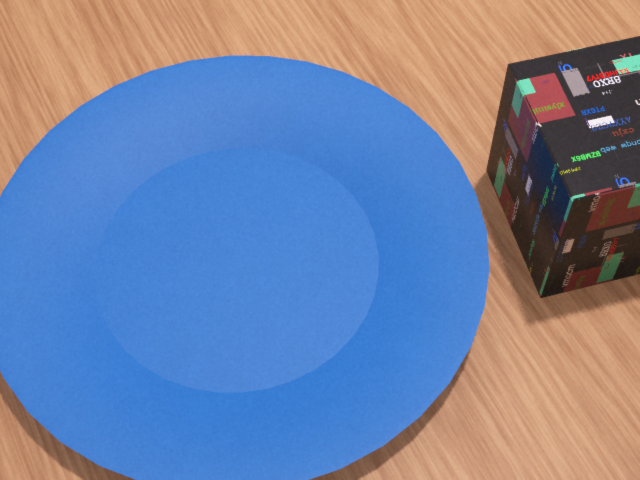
Operator: camera to the plate at pixel (237, 272) distance pls
Tell me briefly.
Robot: Looks like 46.8 centimeters.
Operator: How far away from the viewer does the surface at (209, 309) sit? Tell me briefly.
Robot: Around 45.9 centimeters.
Operator: Range to the surface at (218, 328)? Tell me briefly.
Robot: About 45.4 centimeters.
Operator: Estimate the camera's range to the surface at (75, 451). Tell me briefly.
Robot: 43.0 centimeters from the camera.
Operator: If you measured from the camera, would the surface at (226, 228) or the surface at (266, 454) be closer? Tell me briefly.
Robot: The surface at (266, 454), I think.
Operator: More than 19 centimeters between the camera and the surface at (614, 52)? (yes/no)
Robot: Yes.
Operator: At what distance from the camera does the surface at (421, 348) appear? Answer in a sentence.
Robot: The depth is 43.8 centimeters.
